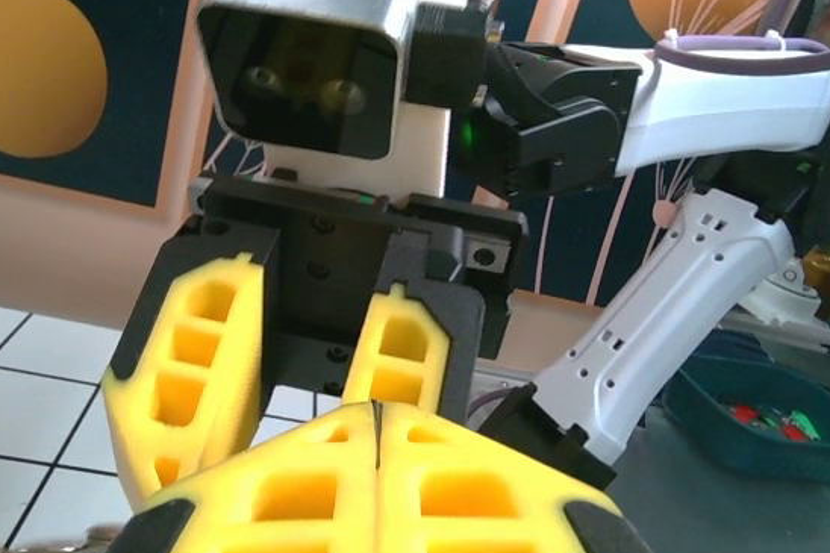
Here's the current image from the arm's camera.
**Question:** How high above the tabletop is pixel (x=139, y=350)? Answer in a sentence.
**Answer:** It's 29.0 centimeters up.

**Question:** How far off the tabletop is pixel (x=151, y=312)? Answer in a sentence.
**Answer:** Its height is 29.5 centimeters.

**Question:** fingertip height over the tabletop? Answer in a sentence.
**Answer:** The tips are 30.8 centimeters up.

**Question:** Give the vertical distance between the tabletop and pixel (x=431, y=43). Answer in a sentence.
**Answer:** Its height is 36.6 centimeters.

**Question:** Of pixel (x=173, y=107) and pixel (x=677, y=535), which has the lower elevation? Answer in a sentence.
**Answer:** It's pixel (x=677, y=535).

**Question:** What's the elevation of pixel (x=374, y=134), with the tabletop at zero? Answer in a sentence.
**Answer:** It's 34.4 centimeters up.

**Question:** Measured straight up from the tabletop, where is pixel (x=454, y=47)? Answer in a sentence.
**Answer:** It's 36.7 centimeters up.

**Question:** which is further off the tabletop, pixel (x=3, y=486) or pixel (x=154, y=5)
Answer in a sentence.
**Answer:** Pixel (x=154, y=5) is higher.

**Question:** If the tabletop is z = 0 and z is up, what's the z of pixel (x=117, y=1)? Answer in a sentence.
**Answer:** It's 31.8 centimeters up.

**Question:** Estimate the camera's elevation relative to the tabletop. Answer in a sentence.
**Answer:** The camera is at 36.7 centimeters.

